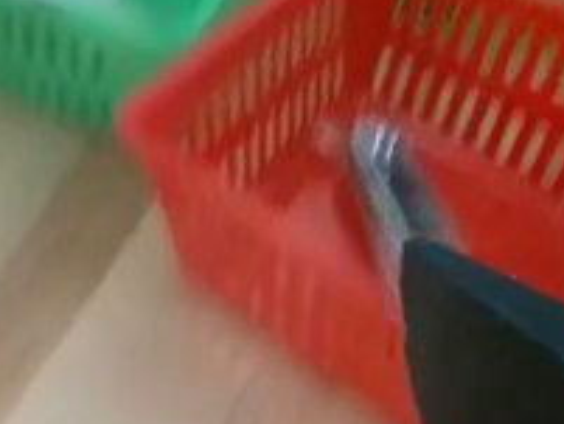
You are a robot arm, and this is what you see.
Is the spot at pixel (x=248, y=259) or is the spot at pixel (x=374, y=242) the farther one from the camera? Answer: the spot at pixel (x=374, y=242)
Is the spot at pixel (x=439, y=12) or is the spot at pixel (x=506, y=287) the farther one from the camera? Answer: the spot at pixel (x=439, y=12)
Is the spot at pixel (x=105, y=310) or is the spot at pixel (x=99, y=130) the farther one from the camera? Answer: the spot at pixel (x=99, y=130)
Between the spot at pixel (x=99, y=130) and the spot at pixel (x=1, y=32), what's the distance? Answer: about 4.5 cm
